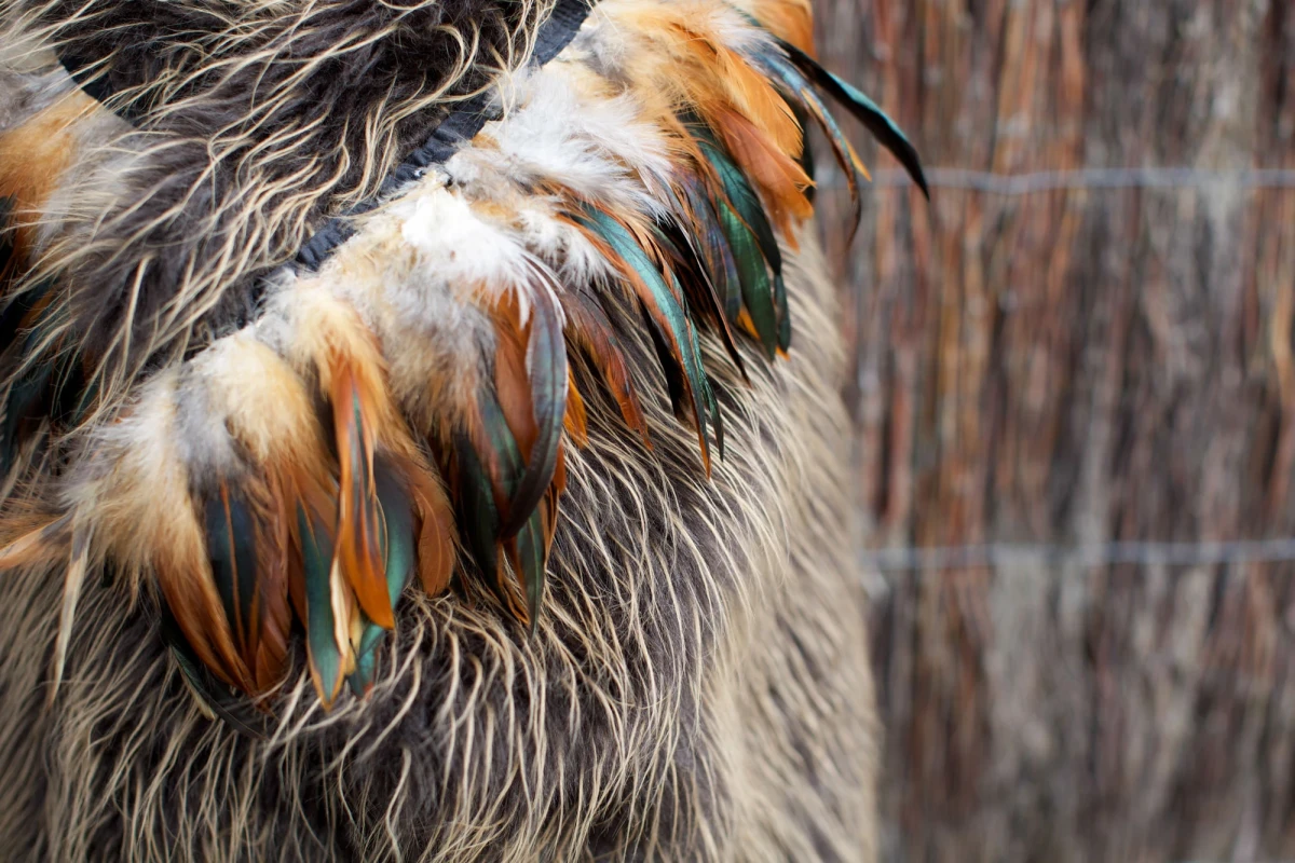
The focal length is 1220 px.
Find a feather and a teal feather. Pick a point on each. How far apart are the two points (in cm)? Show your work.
Feather: pixel (357, 495), depth ≈ 40.3 cm
Teal feather: pixel (662, 311), depth ≈ 43.7 cm
Difference in the image plane ≈ 12.0 cm
Depth difference = 43.7 − 40.3 = 3.4 cm
Total distance = √(difference in the image plane² + depth difference²) = √(12.0² + 3.4²) = 12.5 cm
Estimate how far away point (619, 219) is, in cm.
44.3
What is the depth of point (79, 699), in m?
0.449
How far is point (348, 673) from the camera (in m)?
0.420
